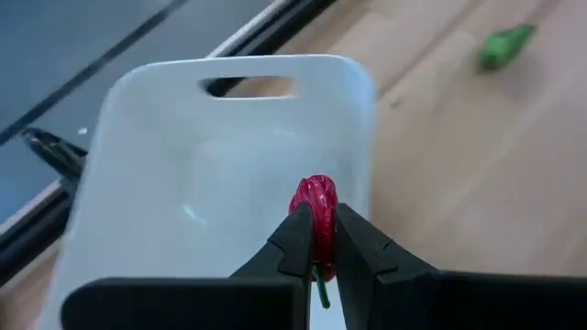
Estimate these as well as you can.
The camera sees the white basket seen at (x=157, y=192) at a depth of 19 centimeters.
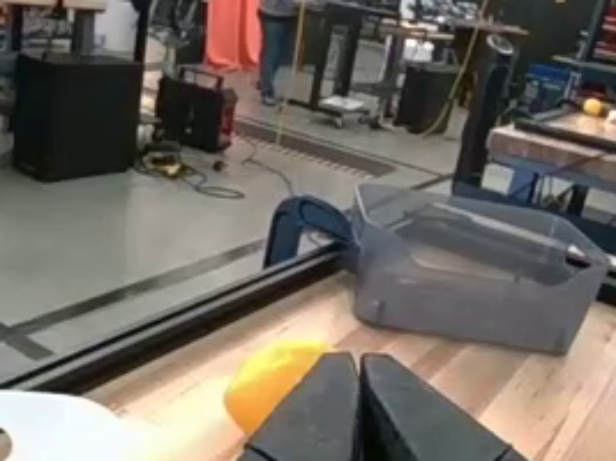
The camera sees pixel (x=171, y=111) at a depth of 452 centimeters.
